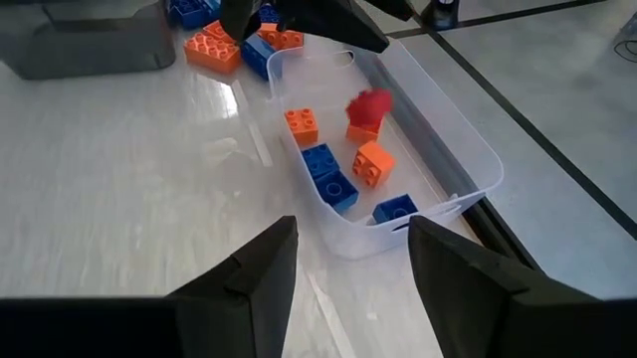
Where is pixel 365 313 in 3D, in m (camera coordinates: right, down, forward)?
(0.038, 0.105, 0.252)

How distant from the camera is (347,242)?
0.800ft

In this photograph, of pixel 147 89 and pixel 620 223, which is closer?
pixel 147 89

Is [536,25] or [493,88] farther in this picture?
[536,25]

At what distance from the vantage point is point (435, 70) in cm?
188.6

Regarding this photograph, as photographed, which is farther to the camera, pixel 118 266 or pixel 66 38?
pixel 66 38

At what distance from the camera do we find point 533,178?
1.468 meters

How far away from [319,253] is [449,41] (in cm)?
220.6

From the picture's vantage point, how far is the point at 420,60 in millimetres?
1930

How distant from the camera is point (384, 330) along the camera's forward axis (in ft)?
0.807

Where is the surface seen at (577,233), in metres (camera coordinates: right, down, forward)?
(1.073, 0.222, 1.317)

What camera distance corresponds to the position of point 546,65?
200.5cm

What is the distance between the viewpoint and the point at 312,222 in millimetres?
295

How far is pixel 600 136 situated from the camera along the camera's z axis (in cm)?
166.1

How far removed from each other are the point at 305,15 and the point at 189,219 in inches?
7.65

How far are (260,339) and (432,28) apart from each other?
2.466m

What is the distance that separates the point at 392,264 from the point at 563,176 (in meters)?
1.626

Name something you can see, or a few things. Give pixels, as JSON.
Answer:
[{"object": "clear tray", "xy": [468, 158]}]
